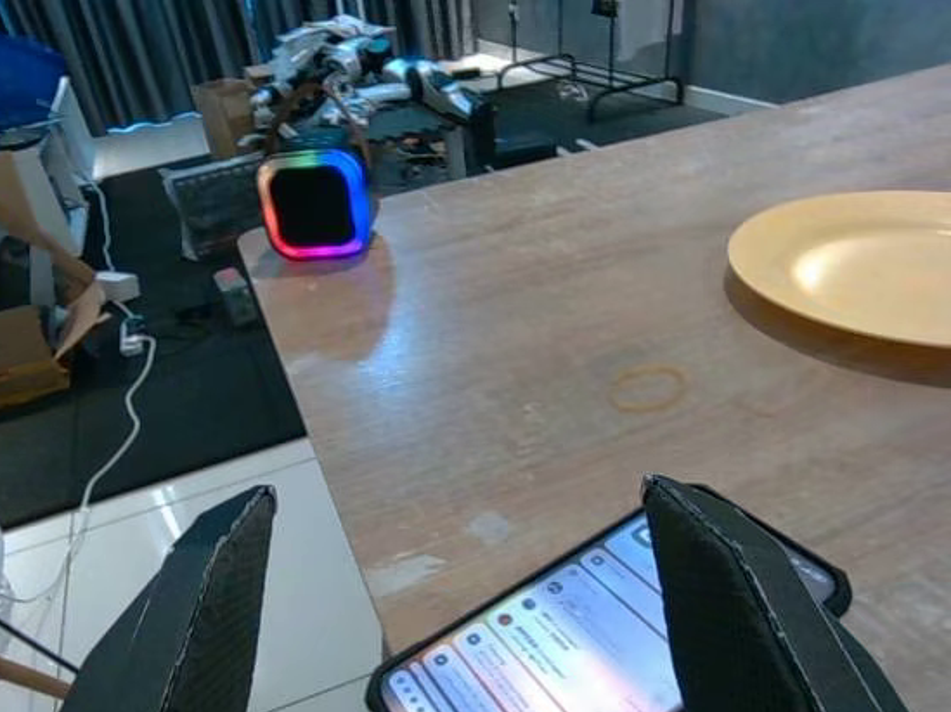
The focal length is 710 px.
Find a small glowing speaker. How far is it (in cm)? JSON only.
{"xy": [317, 198], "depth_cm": 53.1}
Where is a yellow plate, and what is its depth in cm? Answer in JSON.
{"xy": [853, 260], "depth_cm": 43.3}
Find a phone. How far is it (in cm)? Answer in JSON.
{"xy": [544, 697], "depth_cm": 21.8}
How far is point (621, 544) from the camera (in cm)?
26.2
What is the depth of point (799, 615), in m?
0.074
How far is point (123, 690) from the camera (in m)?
0.068
